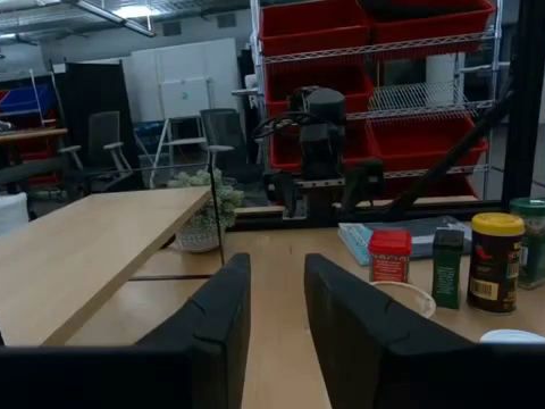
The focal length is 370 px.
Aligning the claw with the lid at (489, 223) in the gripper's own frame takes 25 cm right and 9 cm down.
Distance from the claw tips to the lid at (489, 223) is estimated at 38 cm.
